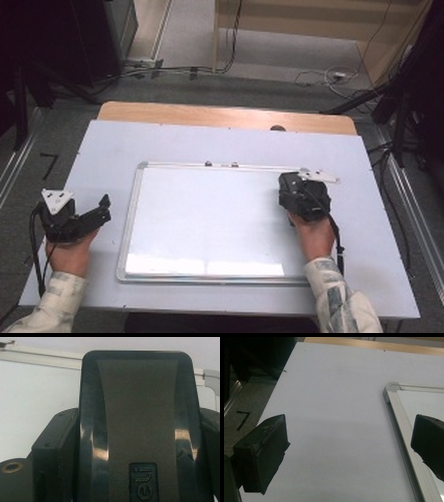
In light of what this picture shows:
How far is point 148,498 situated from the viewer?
0.072 m

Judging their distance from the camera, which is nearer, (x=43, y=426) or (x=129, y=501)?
(x=129, y=501)

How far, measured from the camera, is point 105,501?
0.241 feet

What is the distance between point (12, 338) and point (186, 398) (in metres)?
0.195

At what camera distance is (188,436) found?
0.083 meters

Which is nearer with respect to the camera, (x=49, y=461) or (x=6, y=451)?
(x=49, y=461)

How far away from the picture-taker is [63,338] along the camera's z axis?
0.224 m

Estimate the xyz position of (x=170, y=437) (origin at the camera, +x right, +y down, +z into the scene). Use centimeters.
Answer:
(2.2, 0.7, 8.2)

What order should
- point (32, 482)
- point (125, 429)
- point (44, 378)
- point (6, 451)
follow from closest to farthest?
1. point (32, 482)
2. point (125, 429)
3. point (6, 451)
4. point (44, 378)

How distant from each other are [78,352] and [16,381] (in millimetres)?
62

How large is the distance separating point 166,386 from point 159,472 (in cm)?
3.6

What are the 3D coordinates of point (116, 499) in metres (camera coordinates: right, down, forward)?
(0.002, 0.026, 0.073)

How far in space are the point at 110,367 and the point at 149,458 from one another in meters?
0.044

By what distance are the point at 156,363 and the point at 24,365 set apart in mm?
134

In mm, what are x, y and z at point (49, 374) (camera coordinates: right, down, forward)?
(-49, -37, 189)

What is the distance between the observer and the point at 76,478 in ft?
0.262

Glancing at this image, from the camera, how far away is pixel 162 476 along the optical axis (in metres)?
0.076

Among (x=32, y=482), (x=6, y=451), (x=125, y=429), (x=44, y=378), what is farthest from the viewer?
(x=44, y=378)

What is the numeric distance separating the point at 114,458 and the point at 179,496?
2.5 centimetres

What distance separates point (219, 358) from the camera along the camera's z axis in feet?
0.682

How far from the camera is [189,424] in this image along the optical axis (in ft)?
0.280

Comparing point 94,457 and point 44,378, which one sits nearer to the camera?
point 94,457

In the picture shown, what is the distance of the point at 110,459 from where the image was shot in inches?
3.14
